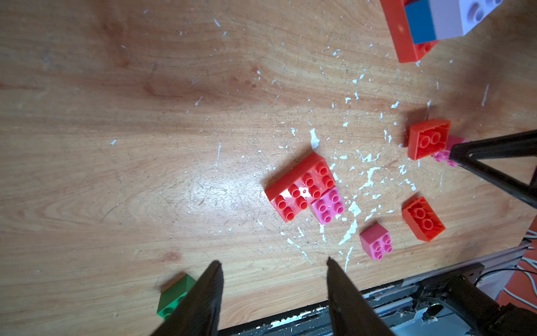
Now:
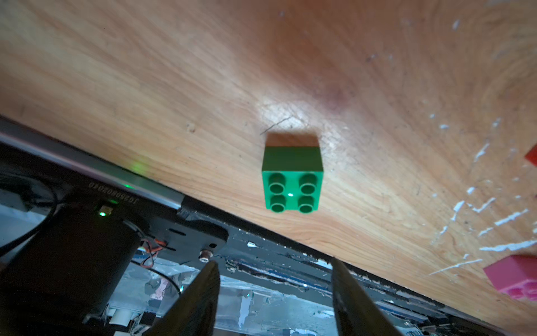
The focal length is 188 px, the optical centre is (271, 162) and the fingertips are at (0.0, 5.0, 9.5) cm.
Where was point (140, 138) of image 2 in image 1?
out of view
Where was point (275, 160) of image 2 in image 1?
[167, 297]
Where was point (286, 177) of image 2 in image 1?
[172, 306]
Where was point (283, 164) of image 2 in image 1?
[170, 297]
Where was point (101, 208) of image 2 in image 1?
out of view
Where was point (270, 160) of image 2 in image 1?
[164, 299]
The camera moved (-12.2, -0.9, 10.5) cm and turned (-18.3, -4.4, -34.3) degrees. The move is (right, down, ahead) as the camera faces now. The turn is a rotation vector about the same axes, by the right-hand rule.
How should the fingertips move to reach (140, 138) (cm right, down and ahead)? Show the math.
Match in image 1: out of view, so can't triangulate
Depth ≈ 11.1 cm
Right of the camera = (x − centre x) × depth / focal length = (140 − 271) × 11.1 / 188 = -7.7 cm
Down from the camera = (y − centre y) × depth / focal length = (138 − 162) × 11.1 / 188 = -1.4 cm
Offset = (right, down, depth) − fingertips = (-7.7, -1.4, 11.1) − (0.0, 5.0, 9.5) = (-7.7, -6.4, 1.6) cm
Between the fingers? no
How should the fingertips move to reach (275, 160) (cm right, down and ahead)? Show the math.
Match in image 1: (167, 297)
Lens distortion: small
Without the rotation = (167, 297) rotated by (18.3, 4.4, 34.3) degrees = (161, 158)
Disparity in x = 161 − 275 = -114 px
Pixels from centre = 161 − 271 = -110 px
Depth = (focal length × move right − pixels from centre × move ahead) / disparity = (188 × (-12.2) − (-110) × 10.5) / (-114) = (-2293.6 − (-1155)) / (-114) = -1138.6 / (-114) = 10.0 cm
Right of the camera = (x − centre x) × depth / focal length = (275 − 271) × 10.0 / 188 = 0.2 cm
Down from the camera = (y − centre y) × depth / focal length = (160 − 162) × 10.0 / 188 = -0.1 cm
Offset = (right, down, depth) − fingertips = (0.2, -0.1, 10.0) − (0.0, 5.0, 9.5) = (0.2, -5.1, 0.5) cm
Between the fingers? no
